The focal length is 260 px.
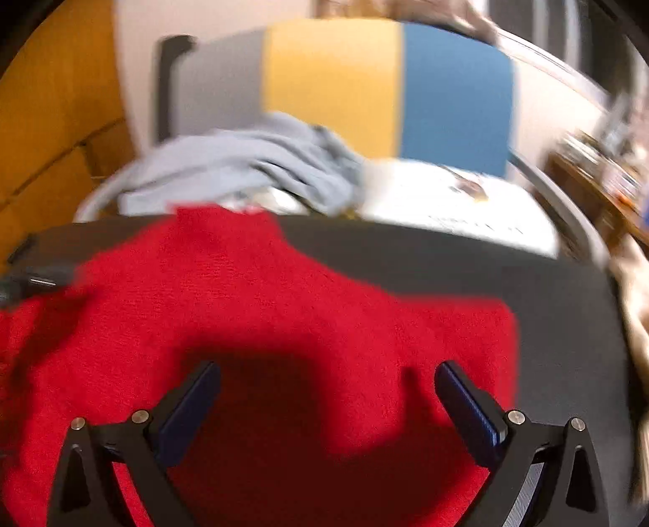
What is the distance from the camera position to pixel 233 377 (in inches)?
5.28

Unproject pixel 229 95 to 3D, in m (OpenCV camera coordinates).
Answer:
(-0.302, -0.546, 0.655)

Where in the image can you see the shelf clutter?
(620, 130)

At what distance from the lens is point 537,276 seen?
0.209 metres

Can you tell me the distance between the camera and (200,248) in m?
0.206

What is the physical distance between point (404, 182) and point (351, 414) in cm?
50.2

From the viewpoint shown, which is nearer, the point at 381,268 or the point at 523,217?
the point at 381,268

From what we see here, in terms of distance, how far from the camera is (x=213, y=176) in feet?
1.702

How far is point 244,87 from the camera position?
0.638 meters

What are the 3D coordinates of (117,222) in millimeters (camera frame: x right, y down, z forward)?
(-347, -77, 324)

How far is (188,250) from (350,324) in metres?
0.155

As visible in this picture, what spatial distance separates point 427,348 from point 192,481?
157mm

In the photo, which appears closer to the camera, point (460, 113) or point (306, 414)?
point (306, 414)

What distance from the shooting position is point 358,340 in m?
0.144

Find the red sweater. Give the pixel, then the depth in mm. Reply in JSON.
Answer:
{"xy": [286, 293], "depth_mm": 172}

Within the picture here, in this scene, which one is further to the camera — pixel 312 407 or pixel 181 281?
pixel 181 281

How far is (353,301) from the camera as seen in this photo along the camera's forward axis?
166 mm

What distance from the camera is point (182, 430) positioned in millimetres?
65

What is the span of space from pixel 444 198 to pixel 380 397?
0.458 metres
